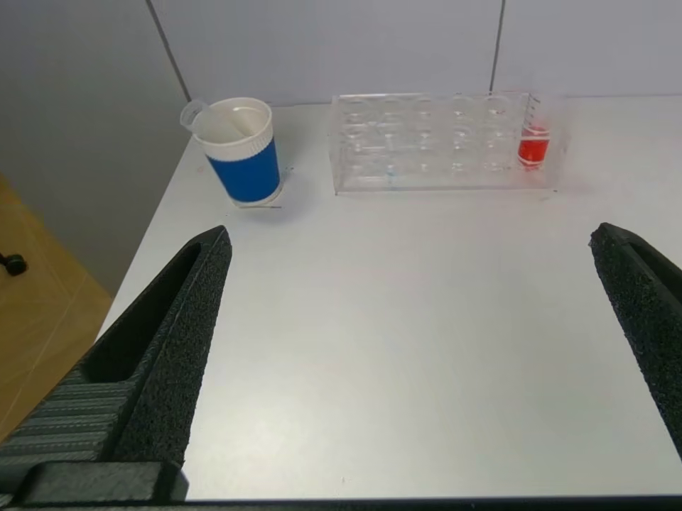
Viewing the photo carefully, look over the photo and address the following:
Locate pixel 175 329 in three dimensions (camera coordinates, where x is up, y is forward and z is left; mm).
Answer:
(-14, 90, 31)

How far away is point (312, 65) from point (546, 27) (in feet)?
0.94

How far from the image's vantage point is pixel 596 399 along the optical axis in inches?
13.30

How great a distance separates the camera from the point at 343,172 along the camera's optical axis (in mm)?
534

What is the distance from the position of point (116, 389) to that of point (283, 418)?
310 millimetres

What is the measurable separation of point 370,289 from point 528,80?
355 mm

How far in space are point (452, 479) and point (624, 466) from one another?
122mm

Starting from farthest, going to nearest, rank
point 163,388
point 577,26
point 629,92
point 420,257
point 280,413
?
1. point 629,92
2. point 577,26
3. point 420,257
4. point 280,413
5. point 163,388

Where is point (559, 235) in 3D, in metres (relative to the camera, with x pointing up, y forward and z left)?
(0.020, 0.445, -0.221)

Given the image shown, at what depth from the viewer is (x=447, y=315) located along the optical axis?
1.328ft

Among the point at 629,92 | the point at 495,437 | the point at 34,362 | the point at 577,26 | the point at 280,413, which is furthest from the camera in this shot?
the point at 34,362

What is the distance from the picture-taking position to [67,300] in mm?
1529

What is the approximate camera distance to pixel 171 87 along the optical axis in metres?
0.67

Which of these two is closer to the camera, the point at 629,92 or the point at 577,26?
the point at 577,26

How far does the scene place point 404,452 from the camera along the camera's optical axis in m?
0.34

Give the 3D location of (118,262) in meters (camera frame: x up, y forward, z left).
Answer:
(-0.015, 1.106, 0.511)

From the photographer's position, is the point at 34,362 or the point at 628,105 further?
the point at 34,362

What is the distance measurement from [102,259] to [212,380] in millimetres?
837

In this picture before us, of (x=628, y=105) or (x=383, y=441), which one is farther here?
(x=628, y=105)

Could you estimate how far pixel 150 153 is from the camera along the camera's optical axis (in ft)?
2.60

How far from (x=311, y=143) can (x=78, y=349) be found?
115.1 centimetres

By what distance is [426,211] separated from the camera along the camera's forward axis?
0.49 meters

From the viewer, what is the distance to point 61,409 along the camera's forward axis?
0.07 m
